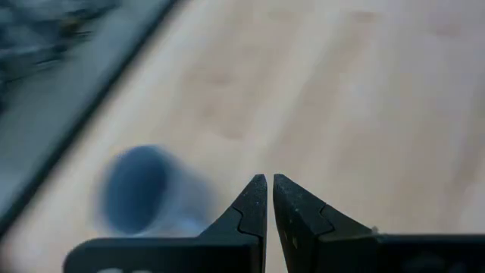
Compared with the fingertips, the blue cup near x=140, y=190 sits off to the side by 11.8 centimeters to the left.
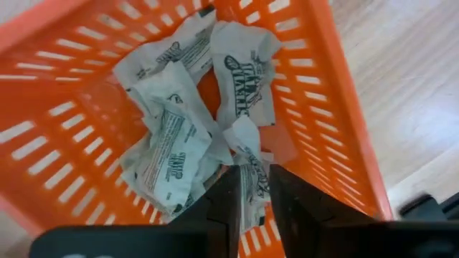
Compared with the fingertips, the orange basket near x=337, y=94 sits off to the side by 2.4 centimeters to the right.
